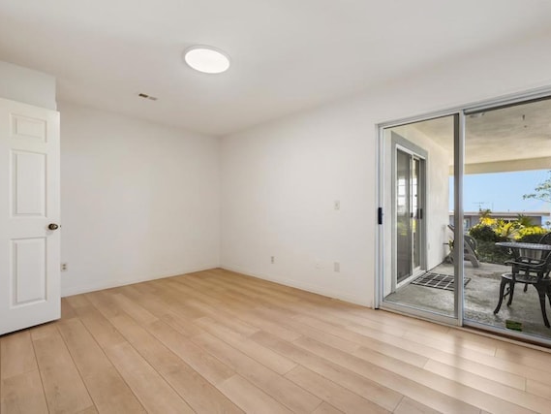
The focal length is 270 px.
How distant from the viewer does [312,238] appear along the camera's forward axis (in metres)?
3.64

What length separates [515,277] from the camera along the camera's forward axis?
250 centimetres

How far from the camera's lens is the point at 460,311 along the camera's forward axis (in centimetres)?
248

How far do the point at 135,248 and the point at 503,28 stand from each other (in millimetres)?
4758

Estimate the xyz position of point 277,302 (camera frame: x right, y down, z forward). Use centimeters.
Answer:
(3, 114, 322)

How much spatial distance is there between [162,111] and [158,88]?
0.78 m

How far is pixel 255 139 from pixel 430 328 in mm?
3464

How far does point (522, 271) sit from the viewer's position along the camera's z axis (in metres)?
2.47

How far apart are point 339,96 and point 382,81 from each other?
0.53m

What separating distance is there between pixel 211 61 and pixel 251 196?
2.38 m

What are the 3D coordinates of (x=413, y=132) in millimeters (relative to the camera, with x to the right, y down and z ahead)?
(1868, -1011, 3619)

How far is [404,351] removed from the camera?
2090mm

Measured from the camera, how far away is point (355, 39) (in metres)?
2.15

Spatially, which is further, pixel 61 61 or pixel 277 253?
pixel 277 253

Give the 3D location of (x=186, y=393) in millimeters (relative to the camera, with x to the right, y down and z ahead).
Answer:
(-542, 1135, 1640)

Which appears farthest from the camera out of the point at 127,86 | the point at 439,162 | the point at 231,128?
the point at 231,128

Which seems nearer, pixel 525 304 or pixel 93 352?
pixel 93 352

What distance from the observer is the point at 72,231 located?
3.47 meters

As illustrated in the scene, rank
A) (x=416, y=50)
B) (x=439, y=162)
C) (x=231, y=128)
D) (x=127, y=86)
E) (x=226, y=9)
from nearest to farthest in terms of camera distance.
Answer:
(x=226, y=9) < (x=416, y=50) < (x=127, y=86) < (x=439, y=162) < (x=231, y=128)

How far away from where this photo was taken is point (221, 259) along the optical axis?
16.7 ft

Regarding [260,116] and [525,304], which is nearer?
[525,304]

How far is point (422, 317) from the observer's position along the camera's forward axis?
8.85 ft

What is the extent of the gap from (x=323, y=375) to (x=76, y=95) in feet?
12.9
